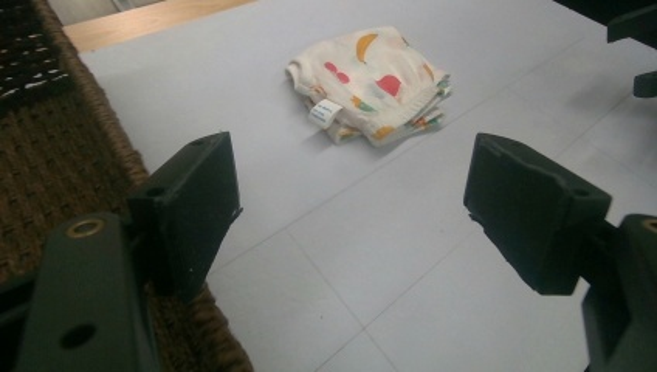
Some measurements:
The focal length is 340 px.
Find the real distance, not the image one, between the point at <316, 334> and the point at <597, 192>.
approx. 183mm

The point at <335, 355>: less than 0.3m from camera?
yep

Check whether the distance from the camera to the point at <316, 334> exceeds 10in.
nope

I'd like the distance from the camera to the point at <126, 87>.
approx. 330mm

